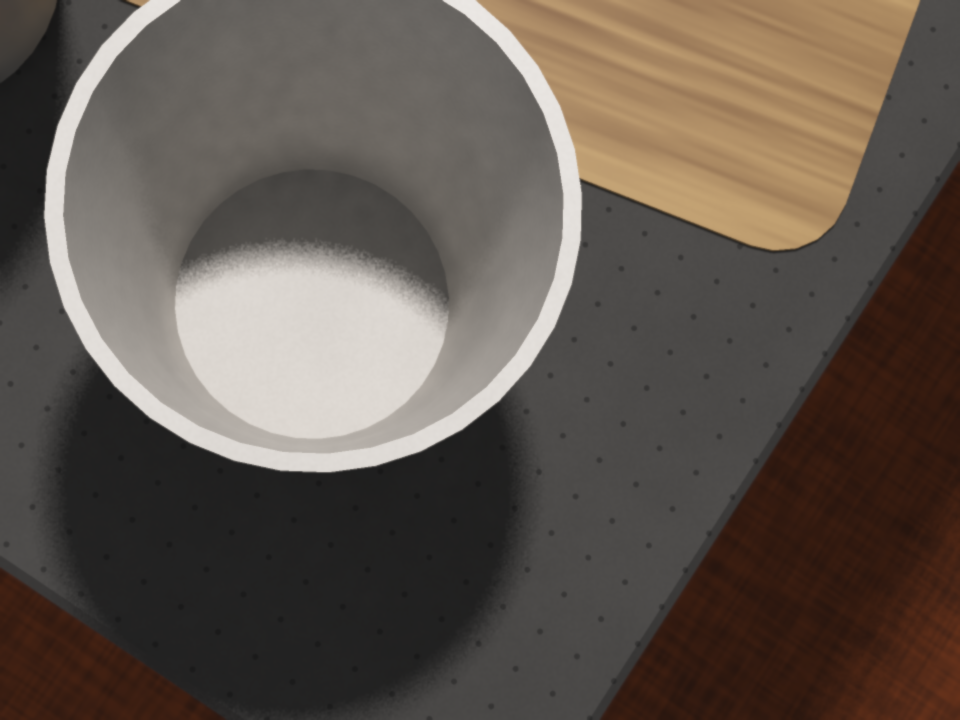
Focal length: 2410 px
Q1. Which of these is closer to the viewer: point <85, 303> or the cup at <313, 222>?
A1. point <85, 303>

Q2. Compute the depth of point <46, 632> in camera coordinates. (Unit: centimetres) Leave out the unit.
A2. 134.6

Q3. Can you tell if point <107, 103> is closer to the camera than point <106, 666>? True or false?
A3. True

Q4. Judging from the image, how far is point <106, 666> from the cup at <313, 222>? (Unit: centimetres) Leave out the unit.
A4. 89.3

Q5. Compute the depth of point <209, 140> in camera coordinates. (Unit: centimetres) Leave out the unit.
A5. 45.9

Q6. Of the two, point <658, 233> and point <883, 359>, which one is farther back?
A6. point <883, 359>

